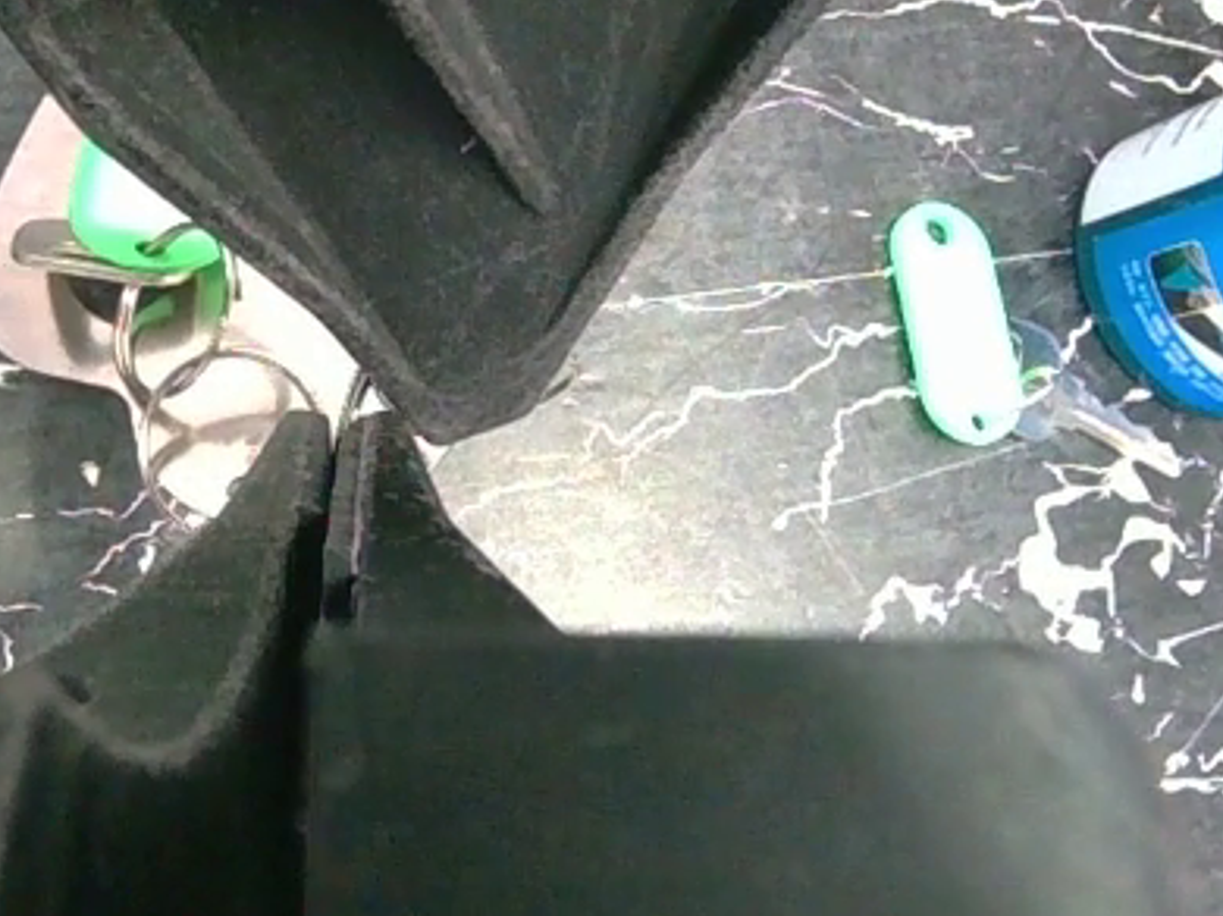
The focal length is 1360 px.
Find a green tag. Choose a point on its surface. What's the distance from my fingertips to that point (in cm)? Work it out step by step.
Where the fingertips would meet: at (338, 442), depth ≈ 14.9 cm
Green tag: at (939, 249), depth ≈ 27.1 cm
Forward = object depth - fingertip depth = 27.1 - 14.9 = 12.2 cm
Right of the fingertips ≈ 11.3 cm
Down from the fingertips ≈ -2.4 cm
Total distance = √(forward² + right² + down²) = √(12.2² + 11.3² + (-2.4)²) = 16.8 cm
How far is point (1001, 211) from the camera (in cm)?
28.2
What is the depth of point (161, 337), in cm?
21.7
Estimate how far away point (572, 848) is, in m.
0.031
